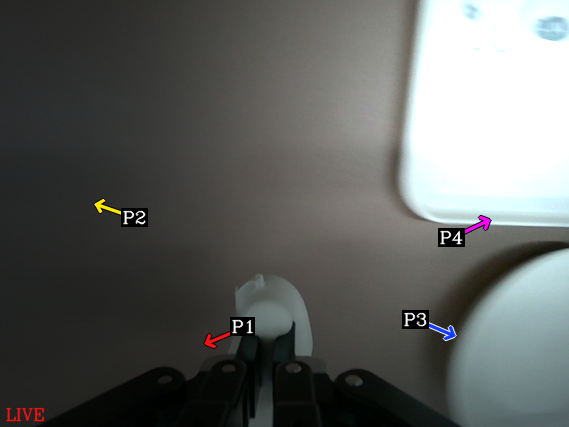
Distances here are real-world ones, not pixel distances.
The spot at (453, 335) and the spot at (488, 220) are 10.0 cm apart.
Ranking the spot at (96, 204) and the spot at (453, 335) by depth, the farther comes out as the spot at (453, 335).
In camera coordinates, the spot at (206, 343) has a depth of 27.2 cm.
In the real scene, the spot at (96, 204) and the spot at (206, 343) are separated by 12.6 cm, point to point.
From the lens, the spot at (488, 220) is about 27.2 cm away.
